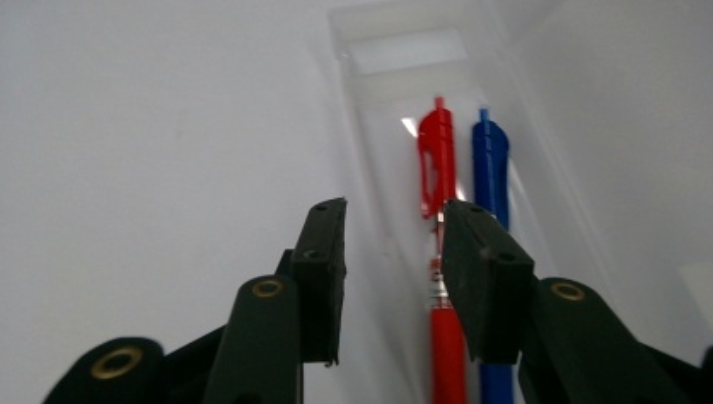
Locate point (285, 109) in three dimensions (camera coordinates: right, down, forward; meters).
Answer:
(-0.034, -0.044, 0.178)

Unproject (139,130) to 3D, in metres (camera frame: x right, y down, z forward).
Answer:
(-0.103, -0.034, 0.175)

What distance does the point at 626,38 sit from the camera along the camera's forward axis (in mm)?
193

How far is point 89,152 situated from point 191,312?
0.09m

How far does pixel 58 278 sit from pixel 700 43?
32.1cm

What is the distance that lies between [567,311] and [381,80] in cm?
14.6

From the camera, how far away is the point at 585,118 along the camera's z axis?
174mm

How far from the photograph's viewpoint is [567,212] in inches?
6.05

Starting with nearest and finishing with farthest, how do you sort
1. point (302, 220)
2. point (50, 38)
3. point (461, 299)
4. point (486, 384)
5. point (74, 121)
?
1. point (461, 299)
2. point (486, 384)
3. point (302, 220)
4. point (74, 121)
5. point (50, 38)

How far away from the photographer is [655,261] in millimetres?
148

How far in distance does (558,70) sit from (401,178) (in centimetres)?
10.1

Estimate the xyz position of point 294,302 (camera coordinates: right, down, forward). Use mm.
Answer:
(-11, 18, 66)

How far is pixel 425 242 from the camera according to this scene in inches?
5.99

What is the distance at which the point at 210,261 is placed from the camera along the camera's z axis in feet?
0.49

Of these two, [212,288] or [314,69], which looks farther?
[314,69]

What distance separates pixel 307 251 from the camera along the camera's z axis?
7.6cm

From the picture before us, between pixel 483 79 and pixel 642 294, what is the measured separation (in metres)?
0.12

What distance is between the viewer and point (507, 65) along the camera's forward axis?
18.6cm

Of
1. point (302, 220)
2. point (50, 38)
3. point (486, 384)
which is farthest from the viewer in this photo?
point (50, 38)

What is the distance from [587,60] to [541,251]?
0.357ft

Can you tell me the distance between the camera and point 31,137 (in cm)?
17.4

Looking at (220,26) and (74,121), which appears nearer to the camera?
(74,121)
